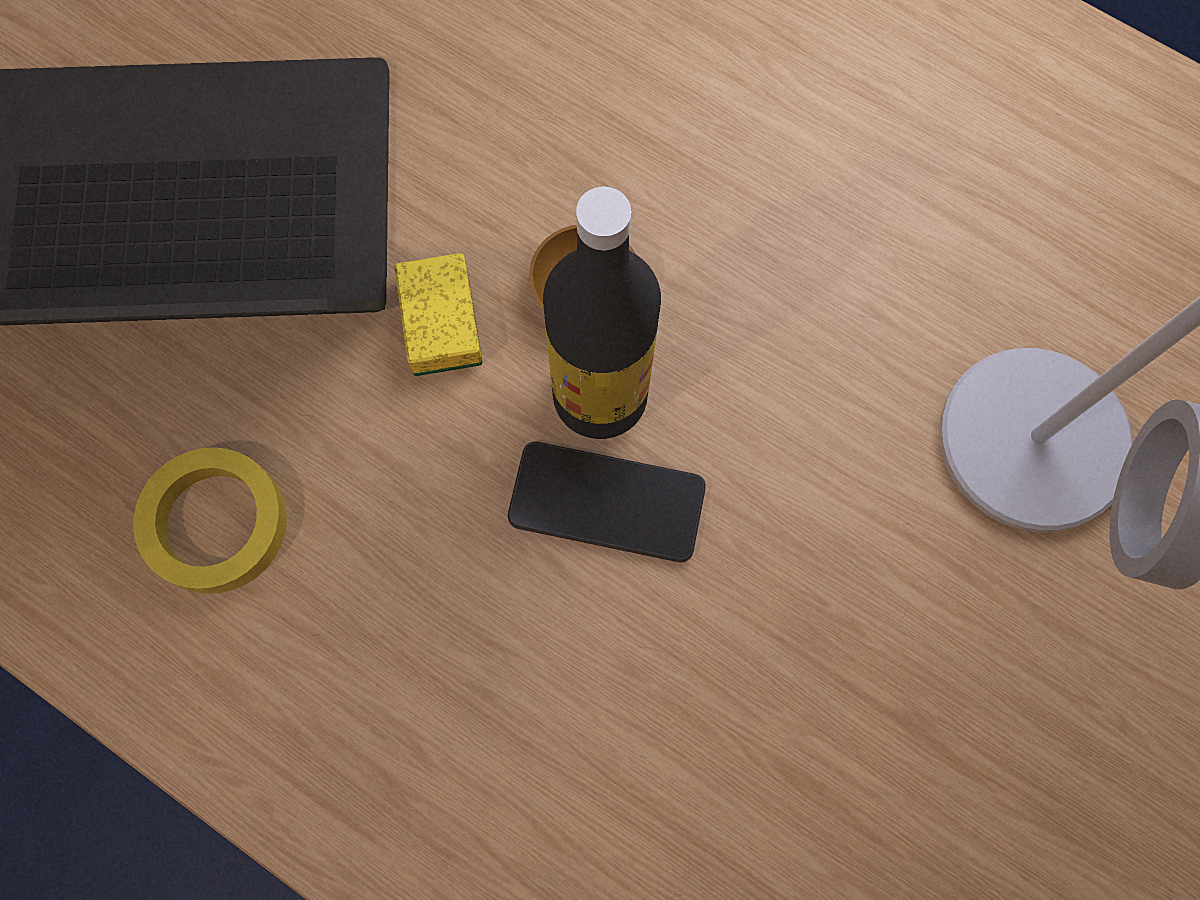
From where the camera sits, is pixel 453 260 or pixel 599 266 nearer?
pixel 599 266

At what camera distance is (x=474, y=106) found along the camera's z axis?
978mm

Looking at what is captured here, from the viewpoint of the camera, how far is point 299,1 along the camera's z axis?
3.304 feet

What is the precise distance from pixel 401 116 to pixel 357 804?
0.566 metres

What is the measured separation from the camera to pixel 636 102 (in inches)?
38.59

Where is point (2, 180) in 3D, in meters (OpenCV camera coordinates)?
(-0.497, -0.224, 0.942)

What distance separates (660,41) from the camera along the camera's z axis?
0.998 metres

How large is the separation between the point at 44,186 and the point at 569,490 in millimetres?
508

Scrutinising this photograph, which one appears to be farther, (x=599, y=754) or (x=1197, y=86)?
(x=1197, y=86)

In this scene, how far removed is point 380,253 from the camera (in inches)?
36.42

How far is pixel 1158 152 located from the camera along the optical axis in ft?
3.181

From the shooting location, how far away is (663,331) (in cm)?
92.0

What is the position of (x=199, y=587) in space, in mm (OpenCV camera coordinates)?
(-296, 101, 835)

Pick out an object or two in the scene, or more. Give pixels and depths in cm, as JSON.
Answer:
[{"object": "laptop", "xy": [193, 190], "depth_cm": 93.9}, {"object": "sponge", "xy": [437, 314], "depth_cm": 88.8}]

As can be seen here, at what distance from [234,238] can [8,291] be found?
0.184 m

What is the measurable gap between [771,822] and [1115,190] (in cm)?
59.8

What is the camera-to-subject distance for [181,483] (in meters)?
0.868

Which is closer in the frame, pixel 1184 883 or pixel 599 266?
pixel 599 266
